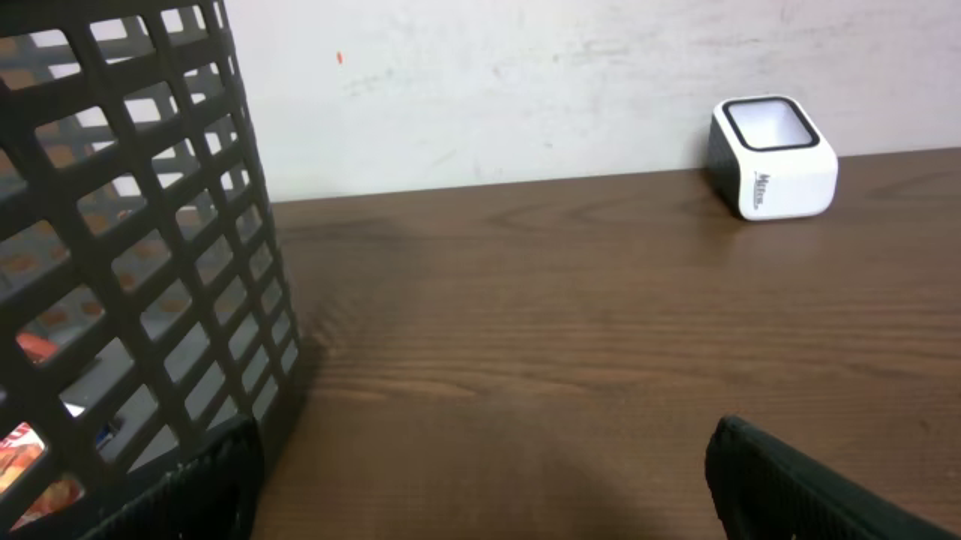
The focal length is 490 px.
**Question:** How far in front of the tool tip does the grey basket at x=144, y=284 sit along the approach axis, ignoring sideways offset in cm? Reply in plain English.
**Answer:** That'd be 8.8 centimeters.

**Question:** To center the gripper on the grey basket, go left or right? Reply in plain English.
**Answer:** The answer is left.

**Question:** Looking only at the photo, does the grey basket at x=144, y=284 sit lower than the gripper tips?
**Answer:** No.

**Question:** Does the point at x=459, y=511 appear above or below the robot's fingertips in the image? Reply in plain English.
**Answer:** The point at x=459, y=511 appears below the robot's fingertips in the image.

